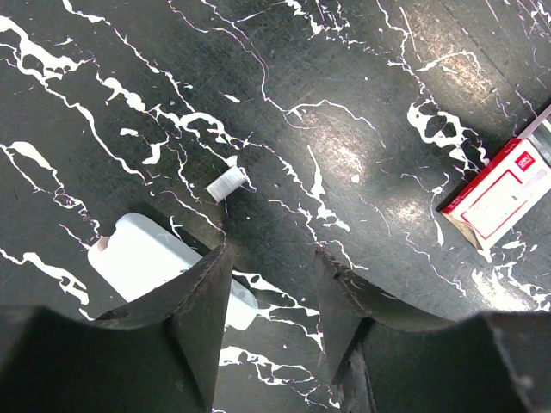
lens-to-loose staple strip distance (mm) = 221
point-to-point distance the point at 296,379–the stapler @ 142,254 (mm) = 148
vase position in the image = not in the image
the point at 287,239 z distance from camera (mm) = 231
